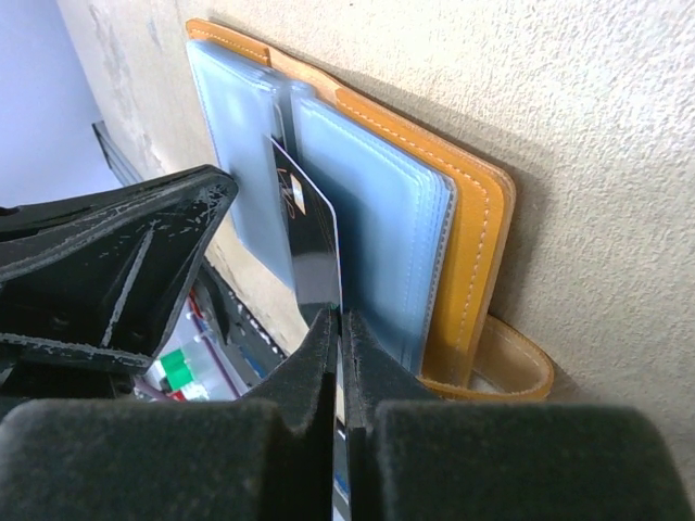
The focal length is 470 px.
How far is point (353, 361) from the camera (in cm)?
9.8
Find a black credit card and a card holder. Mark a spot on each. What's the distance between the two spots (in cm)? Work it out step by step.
Black credit card: at (306, 205), depth ~ 14.1 cm
Card holder: at (242, 89), depth ~ 15.0 cm
Gap across the image ~ 4.4 cm
Depth gap = 15.0 - 14.1 = 0.9 cm
Total distance = sqrt(gap across the image**2 + depth gap**2) = sqrt(4.4**2 + 0.9**2) = 4.5 cm
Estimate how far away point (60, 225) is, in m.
0.17
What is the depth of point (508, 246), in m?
0.10
